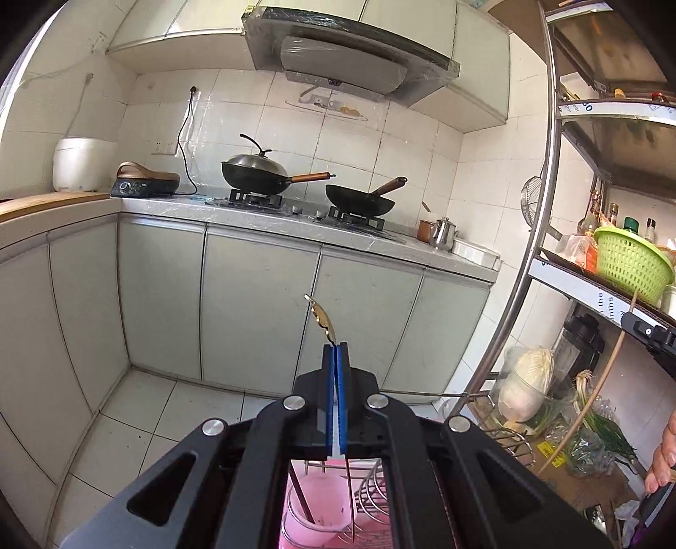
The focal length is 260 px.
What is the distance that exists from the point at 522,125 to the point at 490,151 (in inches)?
10.33

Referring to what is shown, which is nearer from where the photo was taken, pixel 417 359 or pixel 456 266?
pixel 456 266

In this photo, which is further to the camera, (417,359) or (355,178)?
(355,178)

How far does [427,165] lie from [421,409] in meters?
1.362

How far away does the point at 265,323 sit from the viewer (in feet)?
2.986

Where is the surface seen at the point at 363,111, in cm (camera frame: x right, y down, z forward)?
(14.9, -95.6, 118.9)

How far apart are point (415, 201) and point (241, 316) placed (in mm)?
1124

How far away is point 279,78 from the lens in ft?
3.444

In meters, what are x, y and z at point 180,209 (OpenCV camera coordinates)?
(-0.509, -0.252, 0.715)

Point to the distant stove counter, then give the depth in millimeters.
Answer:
(271,218), 780 millimeters

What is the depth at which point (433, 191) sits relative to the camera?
140.3 centimetres

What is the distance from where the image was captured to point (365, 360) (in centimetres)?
104.2

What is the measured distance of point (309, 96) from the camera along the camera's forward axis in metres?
1.118

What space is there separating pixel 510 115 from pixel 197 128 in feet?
5.390

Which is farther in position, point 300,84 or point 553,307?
point 300,84

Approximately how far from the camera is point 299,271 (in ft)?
2.843

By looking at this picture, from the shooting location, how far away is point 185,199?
829 millimetres

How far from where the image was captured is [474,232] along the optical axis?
1.188 metres
